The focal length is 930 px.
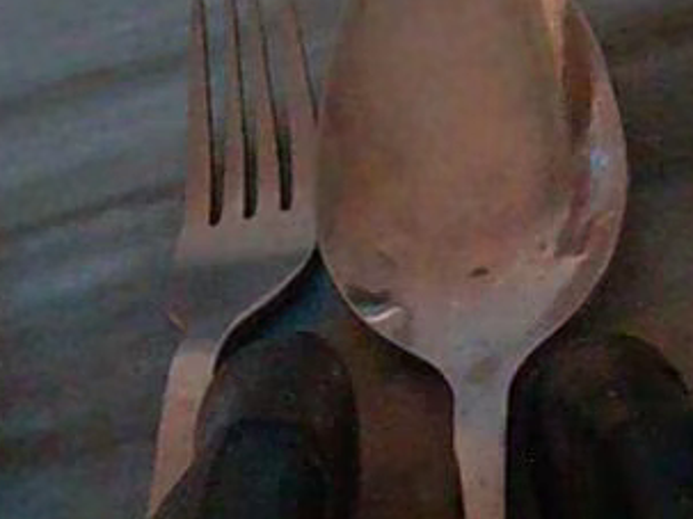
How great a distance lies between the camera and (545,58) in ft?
0.46

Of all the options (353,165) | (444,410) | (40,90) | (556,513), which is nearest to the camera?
(556,513)

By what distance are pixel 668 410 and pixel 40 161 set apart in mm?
125

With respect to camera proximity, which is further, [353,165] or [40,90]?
[40,90]

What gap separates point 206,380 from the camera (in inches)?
4.52

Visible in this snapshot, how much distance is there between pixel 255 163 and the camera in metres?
0.14

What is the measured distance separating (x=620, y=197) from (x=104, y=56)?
0.358 feet

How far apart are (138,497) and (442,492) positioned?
0.04 meters

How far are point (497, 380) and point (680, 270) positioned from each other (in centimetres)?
2.6

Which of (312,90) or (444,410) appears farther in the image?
(312,90)

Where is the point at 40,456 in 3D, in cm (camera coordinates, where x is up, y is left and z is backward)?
(-2.7, 4.2, -12.5)

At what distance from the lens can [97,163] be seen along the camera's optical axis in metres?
0.16

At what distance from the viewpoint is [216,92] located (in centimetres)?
16.1

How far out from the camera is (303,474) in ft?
0.24

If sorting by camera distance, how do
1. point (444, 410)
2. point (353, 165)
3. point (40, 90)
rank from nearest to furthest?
point (444, 410), point (353, 165), point (40, 90)

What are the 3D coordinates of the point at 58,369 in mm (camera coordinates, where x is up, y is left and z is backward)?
(-16, 42, -135)

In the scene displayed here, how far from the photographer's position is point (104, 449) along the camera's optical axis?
0.12 m

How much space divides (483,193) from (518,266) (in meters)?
0.01

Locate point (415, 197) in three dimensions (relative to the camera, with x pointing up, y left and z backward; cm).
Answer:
(0.9, -1.0, -13.4)

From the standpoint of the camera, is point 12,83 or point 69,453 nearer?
point 69,453

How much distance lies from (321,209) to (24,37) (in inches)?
3.90

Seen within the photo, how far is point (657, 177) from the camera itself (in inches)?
4.82

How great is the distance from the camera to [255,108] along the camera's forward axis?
15.2 centimetres
